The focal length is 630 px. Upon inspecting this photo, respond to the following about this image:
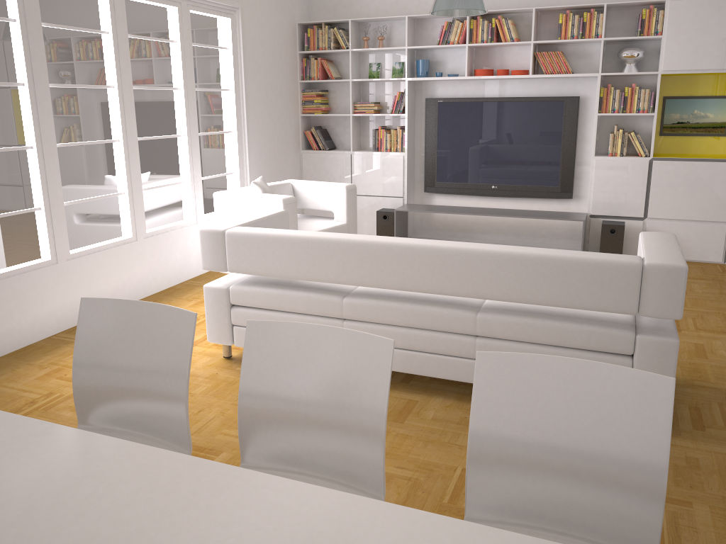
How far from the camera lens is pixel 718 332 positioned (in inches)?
171

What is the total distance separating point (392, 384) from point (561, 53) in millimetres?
4320

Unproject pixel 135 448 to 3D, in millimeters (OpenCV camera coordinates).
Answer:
(-574, 478, 1588)

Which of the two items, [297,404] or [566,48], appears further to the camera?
[566,48]

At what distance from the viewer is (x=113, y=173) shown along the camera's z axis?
4893 mm

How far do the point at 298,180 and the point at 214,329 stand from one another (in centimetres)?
254

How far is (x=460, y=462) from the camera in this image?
2.81m

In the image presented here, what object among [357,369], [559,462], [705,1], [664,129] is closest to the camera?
[559,462]

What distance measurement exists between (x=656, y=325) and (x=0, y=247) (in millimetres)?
3899

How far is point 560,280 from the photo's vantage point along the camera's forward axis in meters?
3.01

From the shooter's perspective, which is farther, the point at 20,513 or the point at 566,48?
the point at 566,48

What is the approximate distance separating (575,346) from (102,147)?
145 inches

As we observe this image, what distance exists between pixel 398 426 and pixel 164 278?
310 cm

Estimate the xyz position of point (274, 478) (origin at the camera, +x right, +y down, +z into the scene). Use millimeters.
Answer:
(-204, 508, 1453)

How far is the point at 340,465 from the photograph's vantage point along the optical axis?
183cm

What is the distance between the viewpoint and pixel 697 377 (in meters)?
3.64

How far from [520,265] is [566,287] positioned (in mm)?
236

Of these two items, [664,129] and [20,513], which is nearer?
[20,513]

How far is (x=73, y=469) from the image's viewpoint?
4.91 feet

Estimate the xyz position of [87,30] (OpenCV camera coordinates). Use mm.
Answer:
(-1987, -1652, 4535)

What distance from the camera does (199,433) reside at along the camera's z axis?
308 centimetres

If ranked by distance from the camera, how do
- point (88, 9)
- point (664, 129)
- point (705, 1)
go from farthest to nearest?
point (664, 129) → point (705, 1) → point (88, 9)

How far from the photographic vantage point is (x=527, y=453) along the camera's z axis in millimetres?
1607
